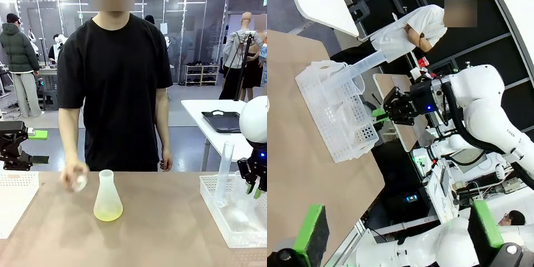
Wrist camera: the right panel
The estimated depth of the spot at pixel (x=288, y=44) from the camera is 69.0 cm.
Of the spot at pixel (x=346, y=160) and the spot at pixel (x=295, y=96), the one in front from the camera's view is the spot at pixel (x=295, y=96).
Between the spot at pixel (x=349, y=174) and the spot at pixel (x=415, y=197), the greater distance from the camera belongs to the spot at pixel (x=415, y=197).
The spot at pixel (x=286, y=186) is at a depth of 49.7 cm.
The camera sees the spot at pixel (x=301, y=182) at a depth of 54.4 cm.
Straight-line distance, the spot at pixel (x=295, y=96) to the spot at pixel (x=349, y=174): 27.2 cm.
